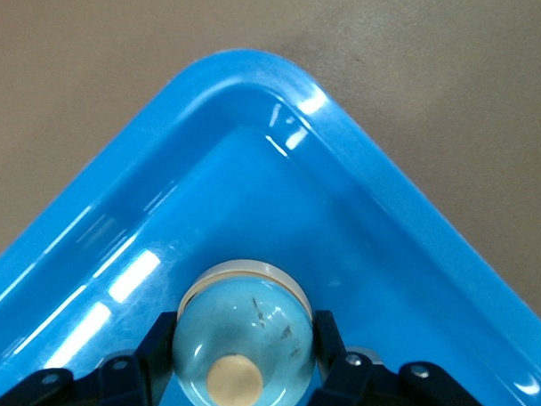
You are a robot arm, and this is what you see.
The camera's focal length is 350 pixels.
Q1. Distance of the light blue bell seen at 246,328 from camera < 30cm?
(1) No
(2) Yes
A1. 2

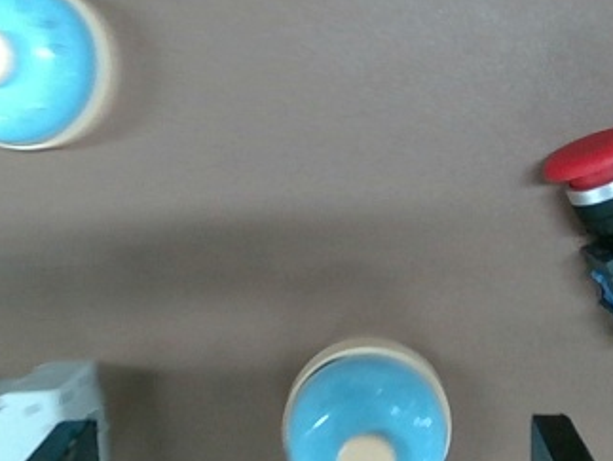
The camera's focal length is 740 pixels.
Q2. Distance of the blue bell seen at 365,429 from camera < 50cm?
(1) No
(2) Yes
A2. 2

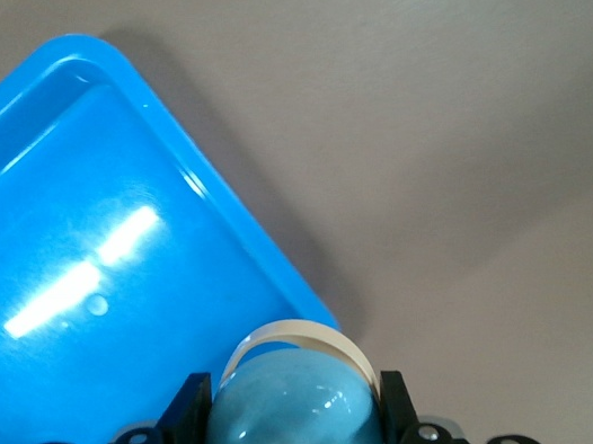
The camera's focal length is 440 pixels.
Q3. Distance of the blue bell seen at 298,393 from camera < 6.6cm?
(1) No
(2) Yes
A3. 1

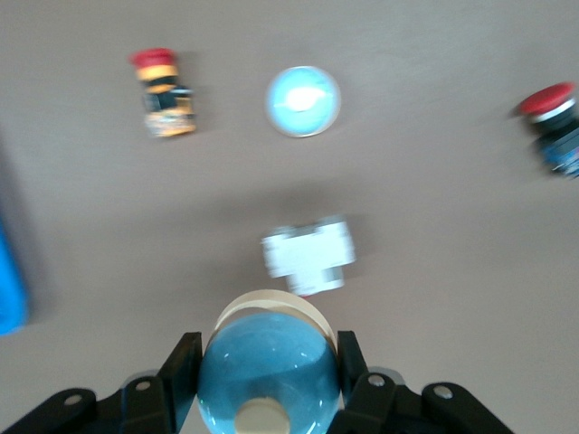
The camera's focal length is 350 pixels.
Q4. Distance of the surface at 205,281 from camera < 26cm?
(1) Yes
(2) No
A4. 2

